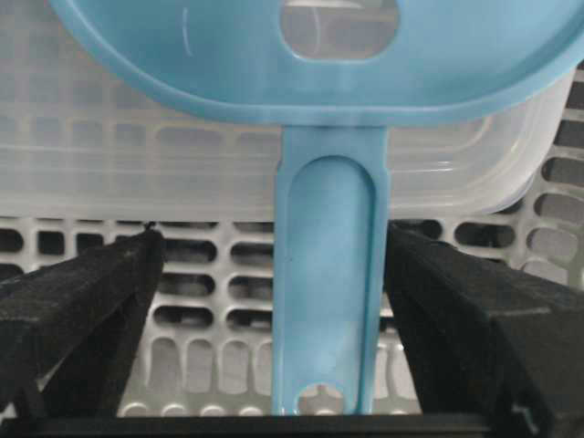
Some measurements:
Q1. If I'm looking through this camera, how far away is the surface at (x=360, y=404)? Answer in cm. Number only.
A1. 15.1

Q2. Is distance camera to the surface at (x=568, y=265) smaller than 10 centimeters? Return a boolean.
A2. False

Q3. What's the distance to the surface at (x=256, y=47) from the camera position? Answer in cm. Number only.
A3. 12.0

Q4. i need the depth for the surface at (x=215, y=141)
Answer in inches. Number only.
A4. 5.4

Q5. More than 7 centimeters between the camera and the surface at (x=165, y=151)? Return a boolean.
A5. True

